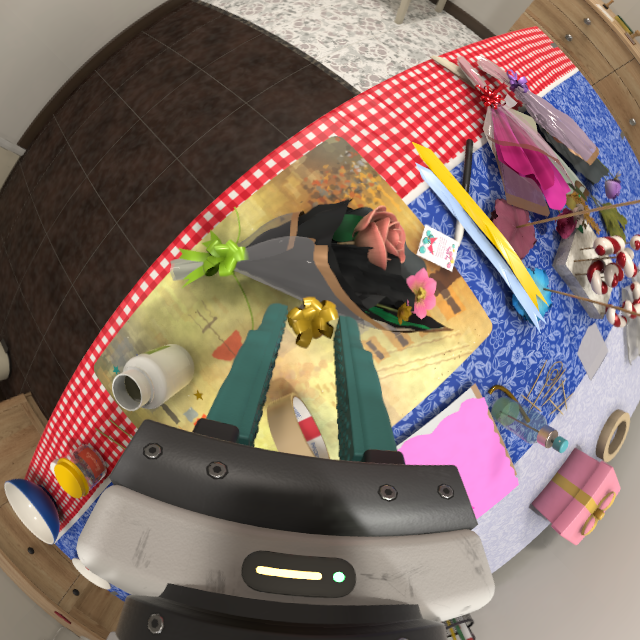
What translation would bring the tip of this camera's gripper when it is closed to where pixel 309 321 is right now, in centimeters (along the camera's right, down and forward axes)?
(-0.1, -0.1, -0.1)

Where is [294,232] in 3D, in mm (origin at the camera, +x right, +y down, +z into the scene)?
(-21, -72, 225)

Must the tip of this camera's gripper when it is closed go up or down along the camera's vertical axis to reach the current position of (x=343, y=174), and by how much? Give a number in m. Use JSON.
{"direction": "up", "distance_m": 0.158}

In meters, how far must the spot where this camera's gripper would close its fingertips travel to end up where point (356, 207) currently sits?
0.171

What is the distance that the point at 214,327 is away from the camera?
0.936ft

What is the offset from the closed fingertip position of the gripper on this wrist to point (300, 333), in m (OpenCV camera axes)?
(-0.007, 0.007, 0.004)

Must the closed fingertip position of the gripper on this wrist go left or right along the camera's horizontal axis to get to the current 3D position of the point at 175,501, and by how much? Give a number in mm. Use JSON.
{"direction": "left", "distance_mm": 22}

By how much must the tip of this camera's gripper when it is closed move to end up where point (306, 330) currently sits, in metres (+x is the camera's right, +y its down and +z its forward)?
(-0.003, 0.005, -0.002)

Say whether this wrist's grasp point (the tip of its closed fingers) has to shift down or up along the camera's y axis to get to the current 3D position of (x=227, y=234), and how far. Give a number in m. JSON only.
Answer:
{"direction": "up", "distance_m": 0.091}

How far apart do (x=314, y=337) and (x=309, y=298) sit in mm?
23

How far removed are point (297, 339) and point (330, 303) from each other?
0.030m

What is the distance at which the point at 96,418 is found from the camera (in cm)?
28.9

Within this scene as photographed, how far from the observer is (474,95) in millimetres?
273

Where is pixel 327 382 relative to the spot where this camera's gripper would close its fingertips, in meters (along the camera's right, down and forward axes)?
(0.013, 0.065, 0.127)

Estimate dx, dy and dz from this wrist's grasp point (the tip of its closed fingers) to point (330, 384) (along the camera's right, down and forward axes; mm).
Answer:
(16, 67, 127)

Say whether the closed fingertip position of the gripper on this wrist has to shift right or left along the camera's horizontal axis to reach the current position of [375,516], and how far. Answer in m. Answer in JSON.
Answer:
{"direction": "right", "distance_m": 0.016}

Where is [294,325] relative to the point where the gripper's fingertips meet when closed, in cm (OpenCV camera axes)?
(-0.9, 0.2, -0.6)

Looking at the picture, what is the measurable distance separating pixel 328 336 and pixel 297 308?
2.5cm

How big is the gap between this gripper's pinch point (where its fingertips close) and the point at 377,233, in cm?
9.7

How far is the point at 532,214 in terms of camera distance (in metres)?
0.292
